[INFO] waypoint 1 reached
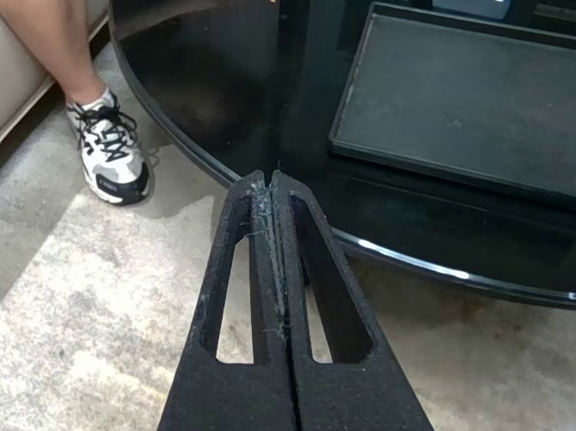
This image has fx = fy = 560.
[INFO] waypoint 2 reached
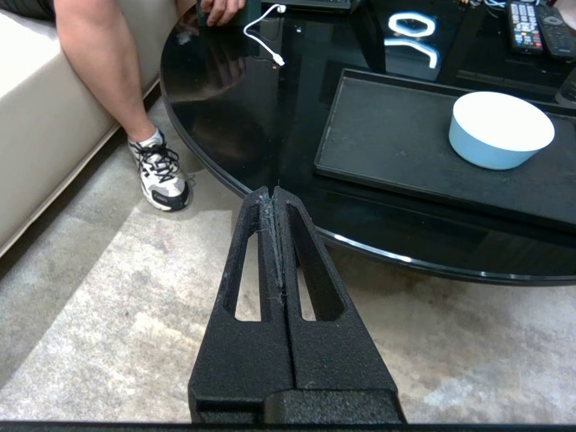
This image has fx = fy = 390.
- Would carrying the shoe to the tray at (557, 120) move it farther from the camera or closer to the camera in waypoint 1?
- Closer.
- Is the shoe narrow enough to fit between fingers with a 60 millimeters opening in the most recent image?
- No.
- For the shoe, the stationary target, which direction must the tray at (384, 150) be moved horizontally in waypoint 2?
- Left.
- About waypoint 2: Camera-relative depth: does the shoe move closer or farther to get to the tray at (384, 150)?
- Closer.
